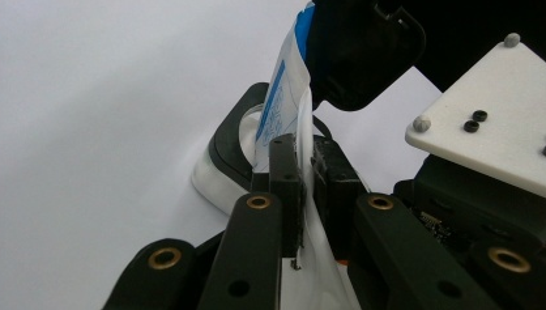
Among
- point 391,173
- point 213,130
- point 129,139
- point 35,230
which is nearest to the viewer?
point 35,230

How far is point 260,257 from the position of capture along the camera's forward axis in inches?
2.21

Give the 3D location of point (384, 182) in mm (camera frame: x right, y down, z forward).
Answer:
(131, 32, 331)

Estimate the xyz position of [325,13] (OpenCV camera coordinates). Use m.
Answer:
(0.033, -0.088, 0.176)

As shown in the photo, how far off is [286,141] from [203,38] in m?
0.23

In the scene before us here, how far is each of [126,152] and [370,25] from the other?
19.7 cm

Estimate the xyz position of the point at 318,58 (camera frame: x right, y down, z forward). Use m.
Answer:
(0.031, -0.066, 0.194)

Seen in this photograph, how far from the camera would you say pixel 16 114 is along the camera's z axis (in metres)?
0.20

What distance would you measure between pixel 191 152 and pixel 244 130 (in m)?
0.08

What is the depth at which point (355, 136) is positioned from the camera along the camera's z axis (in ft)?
1.11

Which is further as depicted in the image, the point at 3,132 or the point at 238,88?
the point at 238,88

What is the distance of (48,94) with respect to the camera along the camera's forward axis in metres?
0.21

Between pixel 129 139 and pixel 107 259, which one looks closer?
pixel 107 259

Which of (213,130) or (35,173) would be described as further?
(213,130)

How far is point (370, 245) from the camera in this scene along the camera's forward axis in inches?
2.53

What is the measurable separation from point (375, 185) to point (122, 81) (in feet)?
0.91

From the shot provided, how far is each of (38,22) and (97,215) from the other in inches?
6.61

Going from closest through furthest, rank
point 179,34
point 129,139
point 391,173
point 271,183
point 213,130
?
1. point 271,183
2. point 129,139
3. point 213,130
4. point 179,34
5. point 391,173

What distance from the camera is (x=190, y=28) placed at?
0.965 ft

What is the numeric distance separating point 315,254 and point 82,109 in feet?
0.72

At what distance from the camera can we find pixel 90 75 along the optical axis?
233 mm

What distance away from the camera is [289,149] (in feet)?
0.33

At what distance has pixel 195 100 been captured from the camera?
0.27 m
